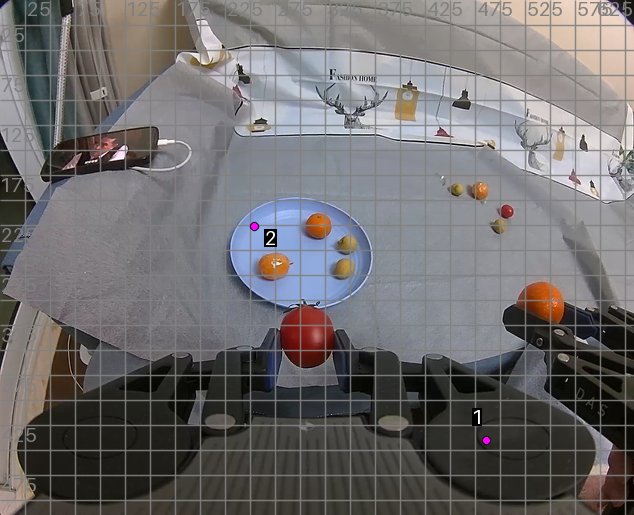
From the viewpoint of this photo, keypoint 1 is 0.047 meters away.
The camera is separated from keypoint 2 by 0.434 meters.
